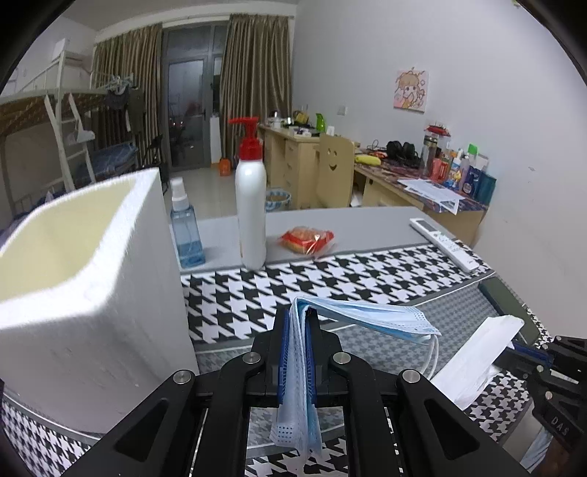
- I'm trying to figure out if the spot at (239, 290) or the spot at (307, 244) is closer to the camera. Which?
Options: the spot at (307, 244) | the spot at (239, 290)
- the spot at (239, 290)
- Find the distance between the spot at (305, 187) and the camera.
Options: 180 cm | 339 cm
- 180 cm
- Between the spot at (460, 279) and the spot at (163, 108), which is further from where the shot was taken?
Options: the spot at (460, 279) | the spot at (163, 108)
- the spot at (163, 108)
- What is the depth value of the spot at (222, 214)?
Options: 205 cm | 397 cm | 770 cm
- 205 cm
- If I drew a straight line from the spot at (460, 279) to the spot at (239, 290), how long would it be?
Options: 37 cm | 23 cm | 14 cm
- 37 cm
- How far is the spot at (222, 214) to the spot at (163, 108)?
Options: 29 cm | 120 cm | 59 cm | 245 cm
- 245 cm
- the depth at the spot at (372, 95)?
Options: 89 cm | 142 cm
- 142 cm
